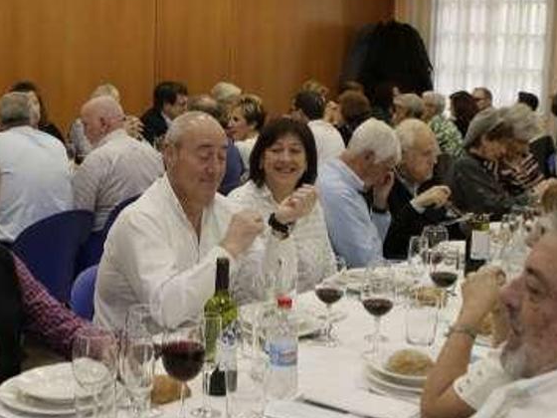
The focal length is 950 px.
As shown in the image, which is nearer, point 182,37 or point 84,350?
point 84,350

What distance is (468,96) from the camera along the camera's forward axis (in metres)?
9.54

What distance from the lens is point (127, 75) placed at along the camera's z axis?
9790mm

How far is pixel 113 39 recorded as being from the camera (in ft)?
31.5

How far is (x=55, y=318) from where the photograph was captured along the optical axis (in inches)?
111

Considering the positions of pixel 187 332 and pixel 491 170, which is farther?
pixel 491 170

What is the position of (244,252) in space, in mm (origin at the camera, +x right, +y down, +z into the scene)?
(-115, 145, 3175)

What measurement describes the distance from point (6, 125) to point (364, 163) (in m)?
2.39

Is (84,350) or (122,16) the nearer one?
(84,350)

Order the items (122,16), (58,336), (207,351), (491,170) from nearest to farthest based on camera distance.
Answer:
1. (207,351)
2. (58,336)
3. (491,170)
4. (122,16)

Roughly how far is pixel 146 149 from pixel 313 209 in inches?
77.2

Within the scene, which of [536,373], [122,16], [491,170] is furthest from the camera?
[122,16]

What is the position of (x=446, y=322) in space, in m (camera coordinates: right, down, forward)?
(0.54, 0.37, 3.09)

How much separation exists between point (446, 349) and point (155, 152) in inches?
151

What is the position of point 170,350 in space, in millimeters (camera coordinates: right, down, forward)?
(-239, 314, 2094)

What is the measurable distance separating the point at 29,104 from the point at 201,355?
3.98 m

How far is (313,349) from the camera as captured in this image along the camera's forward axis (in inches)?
107

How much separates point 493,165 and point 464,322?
3.90 metres

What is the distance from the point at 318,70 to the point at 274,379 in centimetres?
1029

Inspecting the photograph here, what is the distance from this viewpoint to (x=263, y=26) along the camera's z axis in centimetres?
1140

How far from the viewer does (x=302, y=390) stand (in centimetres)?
236

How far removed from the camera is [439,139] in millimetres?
8162

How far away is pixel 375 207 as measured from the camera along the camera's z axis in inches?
196
